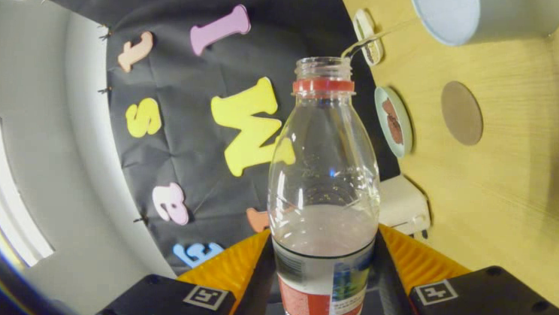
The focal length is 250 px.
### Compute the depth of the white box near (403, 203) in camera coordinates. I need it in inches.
19.9 in

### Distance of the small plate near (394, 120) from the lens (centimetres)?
55.3 cm

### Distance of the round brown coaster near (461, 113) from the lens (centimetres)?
29.3 cm

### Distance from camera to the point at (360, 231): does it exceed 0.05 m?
yes

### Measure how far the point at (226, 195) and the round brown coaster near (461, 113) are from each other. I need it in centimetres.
92.6 cm

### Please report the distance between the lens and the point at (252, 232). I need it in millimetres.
1023 mm

